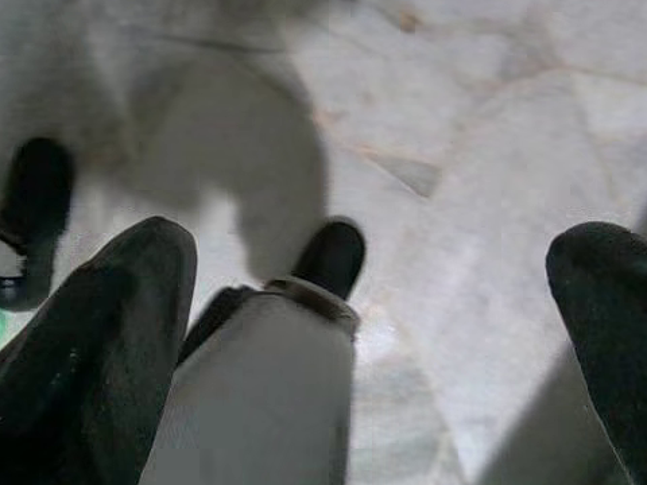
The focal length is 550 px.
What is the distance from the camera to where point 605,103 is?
62.1 centimetres

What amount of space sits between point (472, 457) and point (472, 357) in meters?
0.122

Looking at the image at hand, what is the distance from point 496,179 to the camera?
0.641 meters

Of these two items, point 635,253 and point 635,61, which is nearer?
point 635,253

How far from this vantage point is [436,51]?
61.9 cm

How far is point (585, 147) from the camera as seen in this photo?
0.629 meters

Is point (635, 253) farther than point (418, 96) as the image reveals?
No

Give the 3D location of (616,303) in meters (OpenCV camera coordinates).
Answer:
(0.043, 0.009, 0.080)

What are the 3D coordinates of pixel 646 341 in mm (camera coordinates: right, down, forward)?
(42, 13, 73)

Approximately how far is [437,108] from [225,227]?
0.279 meters

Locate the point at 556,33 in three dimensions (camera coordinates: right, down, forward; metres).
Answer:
(0.265, -0.239, 0.610)

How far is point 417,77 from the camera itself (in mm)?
623

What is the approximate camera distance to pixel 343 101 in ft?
2.043

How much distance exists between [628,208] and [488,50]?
0.804 ft

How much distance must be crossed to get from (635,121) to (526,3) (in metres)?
0.186

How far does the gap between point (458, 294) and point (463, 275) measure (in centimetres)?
2.3

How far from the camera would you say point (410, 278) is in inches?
25.60

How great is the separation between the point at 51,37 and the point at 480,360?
24.27 inches

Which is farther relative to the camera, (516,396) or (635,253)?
(516,396)

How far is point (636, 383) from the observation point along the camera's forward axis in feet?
0.247

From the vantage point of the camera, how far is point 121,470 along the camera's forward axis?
74mm
